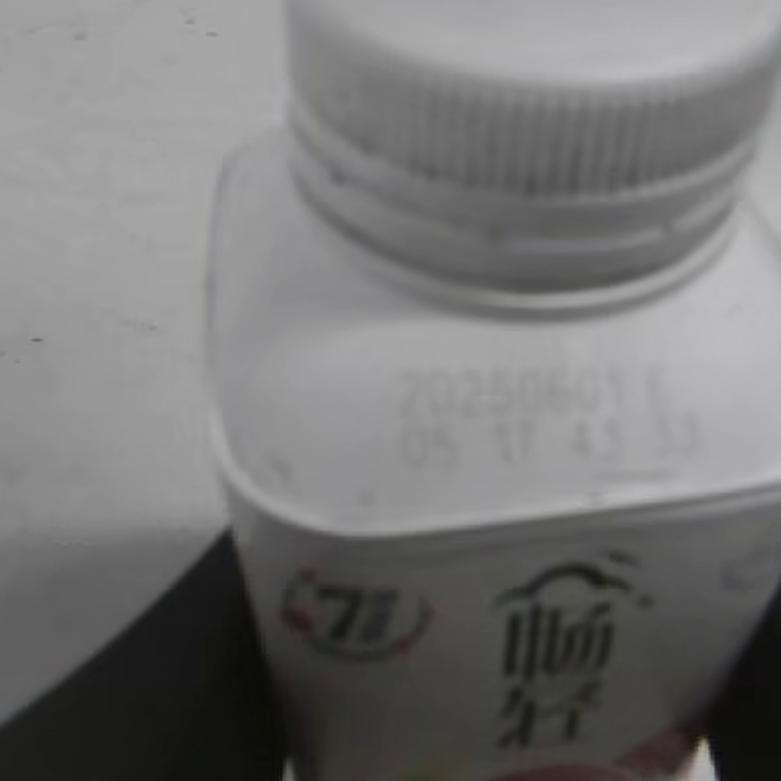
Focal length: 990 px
vertical offset, wrist-cam image, gripper line to the date code at pixel (523, 422)

up: 39 millimetres

Work out how far the date code at pixel (523, 422) is from the camera's viewpoint.

~73 millimetres

